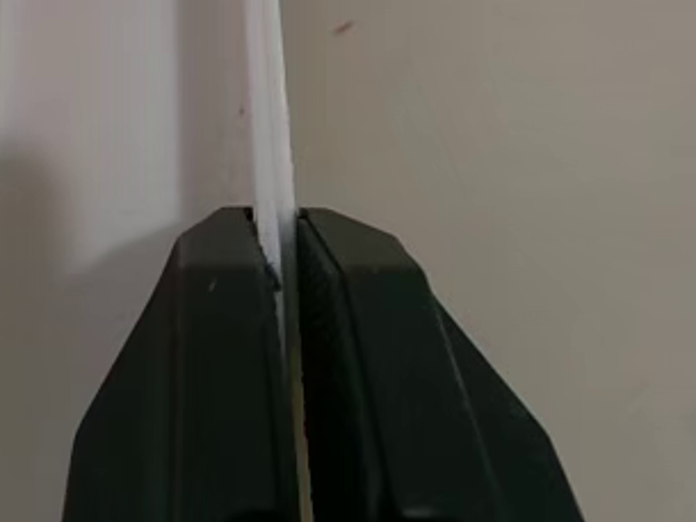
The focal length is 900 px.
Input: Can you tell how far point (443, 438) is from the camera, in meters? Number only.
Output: 0.066
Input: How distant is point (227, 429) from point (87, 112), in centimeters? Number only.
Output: 6.2
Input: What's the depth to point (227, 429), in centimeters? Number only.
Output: 6.4
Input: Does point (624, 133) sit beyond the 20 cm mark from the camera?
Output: No
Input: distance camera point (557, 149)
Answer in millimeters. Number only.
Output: 115
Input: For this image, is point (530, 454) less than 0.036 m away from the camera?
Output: No
